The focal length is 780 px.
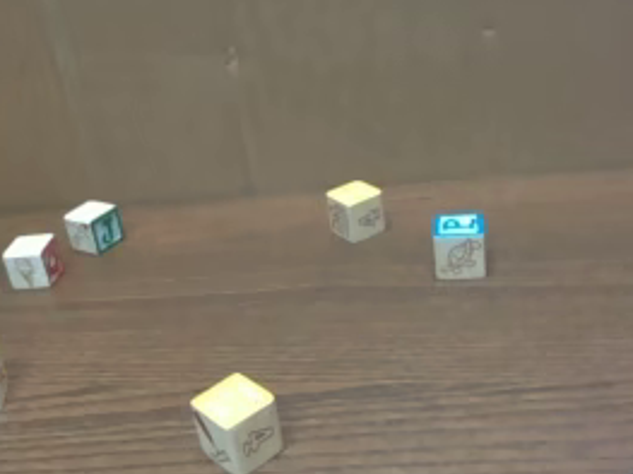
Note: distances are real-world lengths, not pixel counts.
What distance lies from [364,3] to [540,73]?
0.134m

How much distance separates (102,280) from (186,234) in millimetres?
78

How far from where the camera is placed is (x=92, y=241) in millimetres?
576

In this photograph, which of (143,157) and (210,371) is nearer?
(210,371)

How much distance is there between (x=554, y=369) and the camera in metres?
0.401

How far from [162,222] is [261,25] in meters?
0.174

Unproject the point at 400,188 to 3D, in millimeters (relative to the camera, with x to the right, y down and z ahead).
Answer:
(64, -38, 619)

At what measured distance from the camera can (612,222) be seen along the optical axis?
1.729 ft

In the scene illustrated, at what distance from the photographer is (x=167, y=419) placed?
0.400m

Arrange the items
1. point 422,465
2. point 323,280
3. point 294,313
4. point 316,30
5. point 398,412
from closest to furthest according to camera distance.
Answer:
point 422,465 → point 398,412 → point 294,313 → point 323,280 → point 316,30

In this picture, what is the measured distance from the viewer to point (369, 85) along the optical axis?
59.2cm

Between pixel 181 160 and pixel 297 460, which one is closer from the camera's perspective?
pixel 297 460

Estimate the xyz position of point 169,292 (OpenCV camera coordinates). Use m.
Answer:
(-0.100, 0.037, 0.520)

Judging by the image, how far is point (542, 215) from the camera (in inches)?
21.52

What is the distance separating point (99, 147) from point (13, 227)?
0.106 meters

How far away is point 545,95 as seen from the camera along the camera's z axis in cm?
58.0

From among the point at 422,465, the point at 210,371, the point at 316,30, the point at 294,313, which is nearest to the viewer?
the point at 422,465

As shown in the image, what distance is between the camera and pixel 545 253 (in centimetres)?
50.0

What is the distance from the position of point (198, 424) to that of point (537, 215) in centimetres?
29.3

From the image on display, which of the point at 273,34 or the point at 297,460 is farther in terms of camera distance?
the point at 273,34

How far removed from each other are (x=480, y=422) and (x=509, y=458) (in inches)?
1.01

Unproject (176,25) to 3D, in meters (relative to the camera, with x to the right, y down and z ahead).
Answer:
(-0.108, -0.163, 0.590)

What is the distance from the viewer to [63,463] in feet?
1.243
